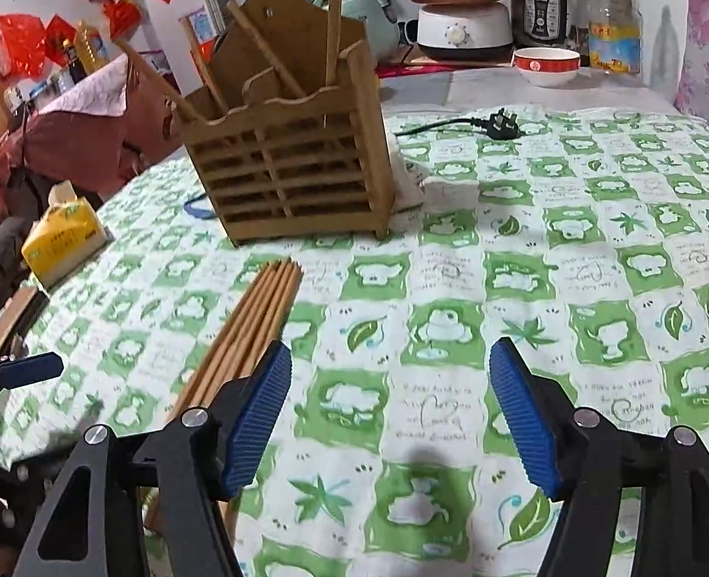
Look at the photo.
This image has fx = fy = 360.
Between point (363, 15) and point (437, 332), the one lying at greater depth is point (363, 15).
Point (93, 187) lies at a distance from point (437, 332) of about one hundred eighty-four centimetres.
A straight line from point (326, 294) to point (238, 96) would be eighteen centimetres long.
